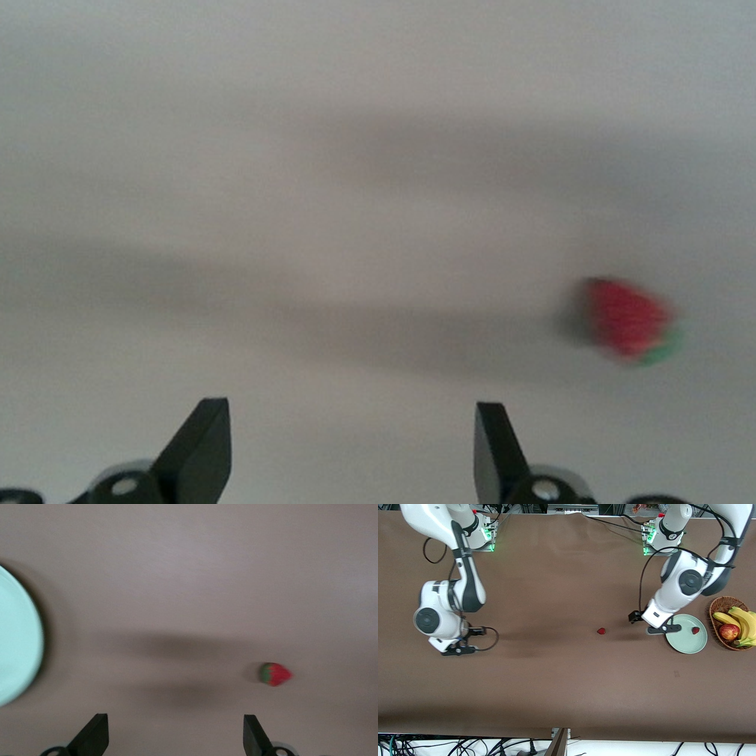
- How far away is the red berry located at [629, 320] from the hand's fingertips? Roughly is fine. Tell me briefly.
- The separation between the fingertips and the red berry located at [629, 320] measures 14 cm.
